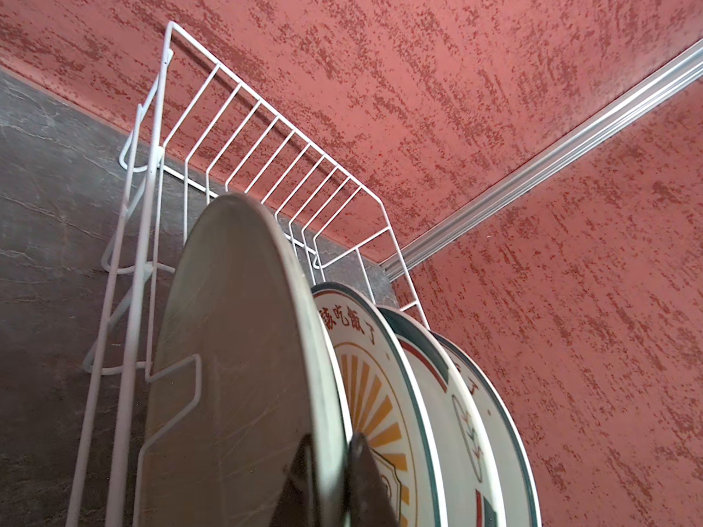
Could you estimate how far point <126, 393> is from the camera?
127 millimetres
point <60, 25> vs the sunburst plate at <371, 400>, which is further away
point <60, 25>
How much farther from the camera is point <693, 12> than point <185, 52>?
198 millimetres
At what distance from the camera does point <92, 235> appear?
271 millimetres
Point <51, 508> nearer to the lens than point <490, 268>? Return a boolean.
true
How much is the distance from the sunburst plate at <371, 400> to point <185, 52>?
336 millimetres
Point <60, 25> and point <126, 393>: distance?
326 millimetres
